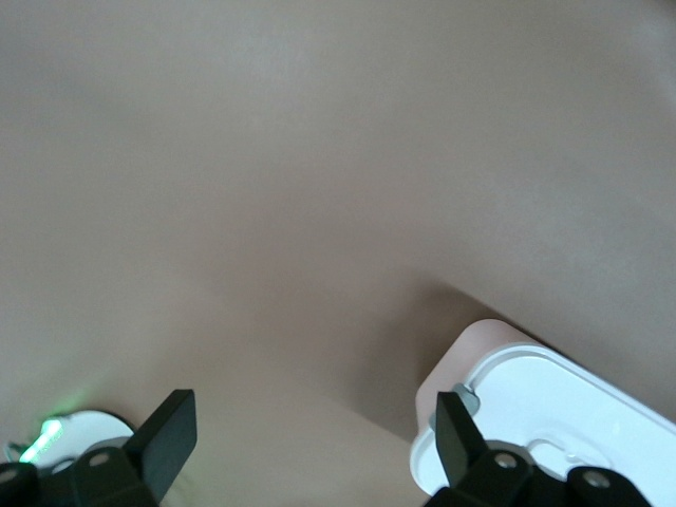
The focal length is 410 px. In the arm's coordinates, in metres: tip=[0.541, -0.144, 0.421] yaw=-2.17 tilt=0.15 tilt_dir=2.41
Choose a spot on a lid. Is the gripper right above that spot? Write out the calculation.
Lid: at (545, 406)
Spot straight below the gripper: (339, 232)
Offset right in the picture ~ 0.233 m
Offset up in the picture ~ -0.179 m
Picture right, in the arm's axes = (cos(yaw), sin(yaw)) = (cos(-2.17), sin(-2.17)) = (-0.564, -0.826)
Picture up, in the arm's axes = (-sin(yaw), cos(yaw)) = (0.826, -0.564)
Move = offset right * picture right + offset up * picture up = 0.233 * (-0.564, -0.826) + (-0.179) * (0.826, -0.564) = (-0.279, -0.092) m
Target = tip + move = (0.541, -0.144) + (-0.279, -0.092) = (0.262, -0.236) m
Distance to move = sqrt((-0.279)**2 + (-0.092)**2) = 0.294 m
Lined up (within 0.02 m)? 0.294 >= 0.02, so no
